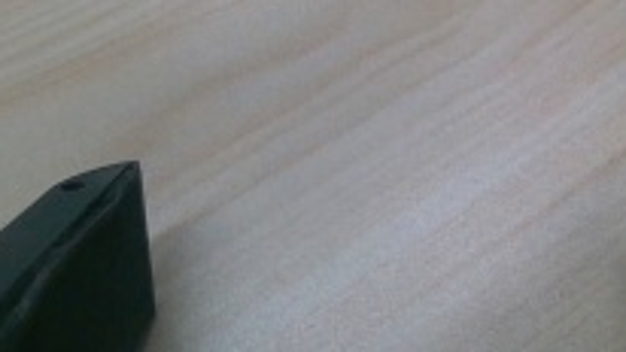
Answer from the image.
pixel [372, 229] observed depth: 11.4 cm
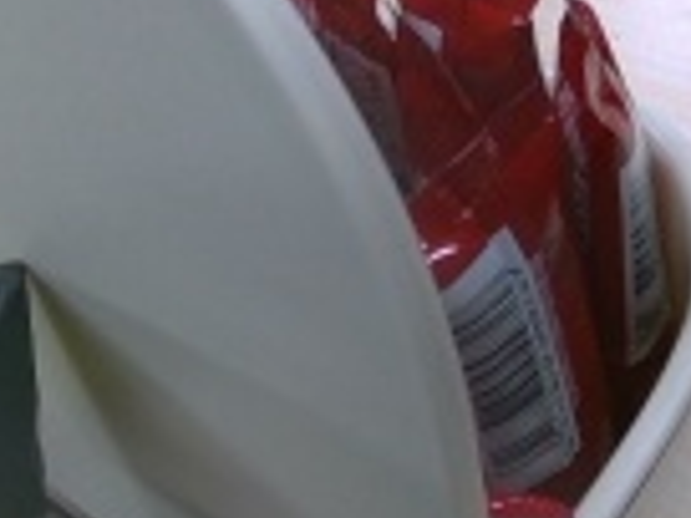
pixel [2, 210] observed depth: 8.8 cm
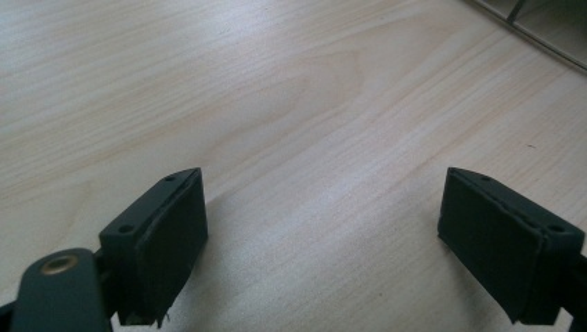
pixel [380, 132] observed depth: 12.8 cm
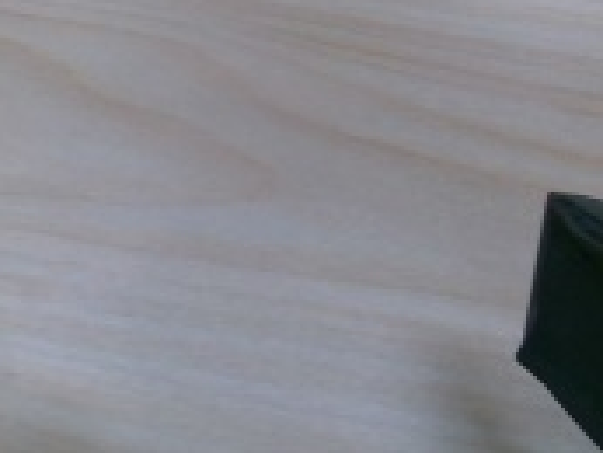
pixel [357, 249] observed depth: 13.4 cm
